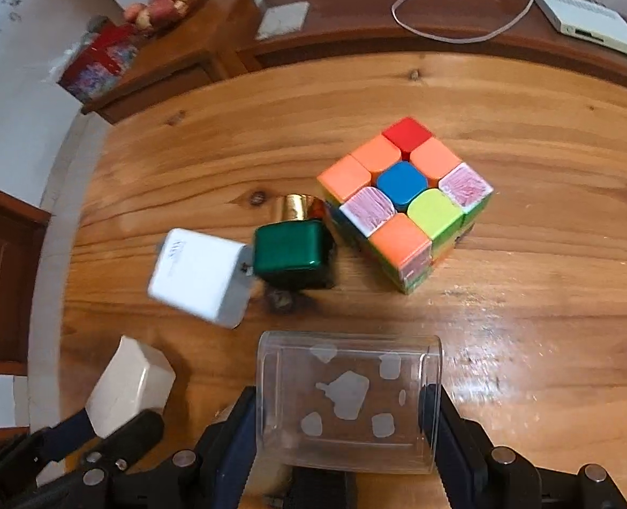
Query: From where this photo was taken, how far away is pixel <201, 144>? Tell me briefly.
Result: Its depth is about 243 millimeters.
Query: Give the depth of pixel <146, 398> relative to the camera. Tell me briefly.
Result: Roughly 133 millimeters from the viewpoint.
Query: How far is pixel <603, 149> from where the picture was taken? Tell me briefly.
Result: It's roughly 157 millimeters from the lens.
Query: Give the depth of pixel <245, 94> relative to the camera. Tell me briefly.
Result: Approximately 248 millimeters.
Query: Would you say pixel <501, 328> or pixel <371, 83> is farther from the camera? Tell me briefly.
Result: It's pixel <371, 83>.
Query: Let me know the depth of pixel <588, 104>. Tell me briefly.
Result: Roughly 169 millimeters from the viewpoint.
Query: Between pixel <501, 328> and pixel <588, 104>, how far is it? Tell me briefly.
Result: Close to 197 millimeters.
